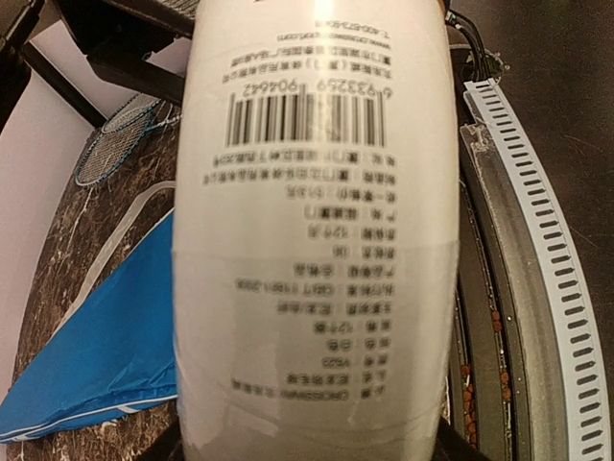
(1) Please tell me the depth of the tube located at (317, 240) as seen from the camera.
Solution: Looks like 4.1 centimeters.
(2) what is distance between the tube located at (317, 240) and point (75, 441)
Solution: Best guess: 47.9 centimeters.
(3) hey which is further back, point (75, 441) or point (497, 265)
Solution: That's point (75, 441).
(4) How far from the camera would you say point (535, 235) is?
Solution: 22.5 centimeters or so.
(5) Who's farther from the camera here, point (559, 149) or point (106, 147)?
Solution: Point (106, 147), it's more distant.
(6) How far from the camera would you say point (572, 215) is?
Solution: Roughly 21.6 centimeters.
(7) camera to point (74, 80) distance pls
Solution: Looks like 65.9 centimeters.
